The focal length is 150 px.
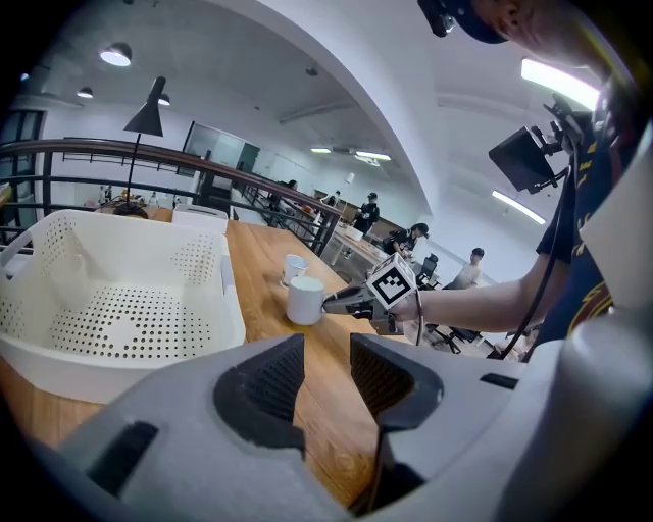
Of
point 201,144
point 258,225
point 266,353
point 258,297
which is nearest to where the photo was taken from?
point 266,353

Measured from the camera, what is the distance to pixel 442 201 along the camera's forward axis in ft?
11.745

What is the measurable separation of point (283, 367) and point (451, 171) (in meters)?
4.854

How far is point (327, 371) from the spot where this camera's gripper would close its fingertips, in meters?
0.233

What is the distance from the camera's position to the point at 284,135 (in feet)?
15.346

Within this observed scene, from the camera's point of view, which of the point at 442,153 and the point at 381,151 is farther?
the point at 381,151

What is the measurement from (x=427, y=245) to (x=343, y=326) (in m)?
4.508

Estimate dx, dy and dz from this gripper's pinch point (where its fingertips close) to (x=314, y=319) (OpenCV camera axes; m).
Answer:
(-0.034, 0.085, 0.230)

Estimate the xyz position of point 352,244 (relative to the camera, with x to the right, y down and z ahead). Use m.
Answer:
(0.316, -0.186, 1.812)

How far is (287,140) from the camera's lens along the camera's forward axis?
4856 millimetres

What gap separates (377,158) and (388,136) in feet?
9.022

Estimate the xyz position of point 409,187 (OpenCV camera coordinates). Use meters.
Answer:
(2.584, -2.252, 4.156)

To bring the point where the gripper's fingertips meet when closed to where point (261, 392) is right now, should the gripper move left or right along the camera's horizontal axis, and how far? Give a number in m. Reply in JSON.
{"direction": "left", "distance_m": 0.041}

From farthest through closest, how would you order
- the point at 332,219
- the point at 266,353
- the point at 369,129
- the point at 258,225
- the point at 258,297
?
the point at 369,129 → the point at 332,219 → the point at 258,225 → the point at 258,297 → the point at 266,353

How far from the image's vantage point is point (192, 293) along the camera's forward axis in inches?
10.13

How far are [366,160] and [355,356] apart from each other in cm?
528.6

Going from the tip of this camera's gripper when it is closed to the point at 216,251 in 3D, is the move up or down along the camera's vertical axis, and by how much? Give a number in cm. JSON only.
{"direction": "up", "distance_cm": 6.9}

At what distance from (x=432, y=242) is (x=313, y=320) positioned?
4613 mm

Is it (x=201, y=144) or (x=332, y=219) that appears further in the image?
(x=201, y=144)

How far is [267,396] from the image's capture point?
65 millimetres

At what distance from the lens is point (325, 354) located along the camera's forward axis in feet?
1.005

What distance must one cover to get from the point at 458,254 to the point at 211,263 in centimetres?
481.2

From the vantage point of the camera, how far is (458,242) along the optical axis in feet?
10.889

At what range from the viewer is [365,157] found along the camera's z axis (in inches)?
162.92

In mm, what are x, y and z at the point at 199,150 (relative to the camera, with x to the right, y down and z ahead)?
(-4256, -3688, 3620)

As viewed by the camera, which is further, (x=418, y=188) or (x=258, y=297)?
(x=418, y=188)

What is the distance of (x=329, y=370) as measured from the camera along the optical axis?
27.2cm
